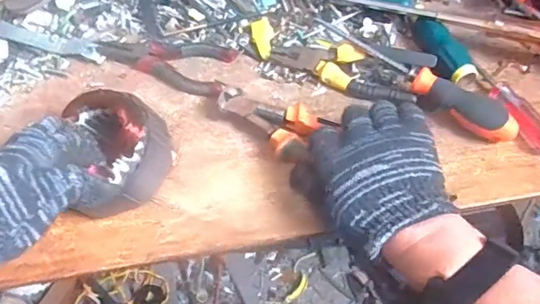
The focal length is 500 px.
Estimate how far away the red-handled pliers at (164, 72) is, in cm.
53.2
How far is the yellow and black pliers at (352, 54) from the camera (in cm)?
51.0
